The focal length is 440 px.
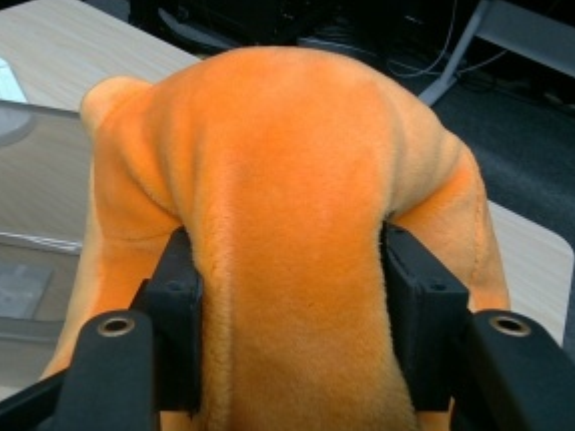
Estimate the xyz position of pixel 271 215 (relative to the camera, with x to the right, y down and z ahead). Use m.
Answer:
(-0.003, 0.000, 0.080)

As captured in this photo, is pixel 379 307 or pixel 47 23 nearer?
pixel 379 307

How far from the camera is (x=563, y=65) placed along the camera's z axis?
5.733 ft

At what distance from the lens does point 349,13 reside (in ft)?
6.774

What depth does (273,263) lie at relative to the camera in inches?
3.11

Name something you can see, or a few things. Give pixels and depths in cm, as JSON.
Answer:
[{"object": "plush", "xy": [287, 195], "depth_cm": 8.1}]

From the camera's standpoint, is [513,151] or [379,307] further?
[513,151]

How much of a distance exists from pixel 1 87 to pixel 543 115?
2.108m

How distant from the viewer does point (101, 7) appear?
1.641m

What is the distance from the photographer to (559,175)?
1.714 meters

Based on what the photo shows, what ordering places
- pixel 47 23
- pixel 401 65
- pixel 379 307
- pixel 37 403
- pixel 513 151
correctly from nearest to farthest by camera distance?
1. pixel 37 403
2. pixel 379 307
3. pixel 47 23
4. pixel 513 151
5. pixel 401 65

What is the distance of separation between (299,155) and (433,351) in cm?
4.2

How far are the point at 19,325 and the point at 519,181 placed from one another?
5.728ft

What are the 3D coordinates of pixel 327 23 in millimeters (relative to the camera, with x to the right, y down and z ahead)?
(192, -949, 2188)

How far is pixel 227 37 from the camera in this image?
1.881 m

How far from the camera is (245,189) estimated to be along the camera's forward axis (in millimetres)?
81

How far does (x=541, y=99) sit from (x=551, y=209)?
2.422 ft

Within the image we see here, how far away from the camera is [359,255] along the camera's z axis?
0.264 feet
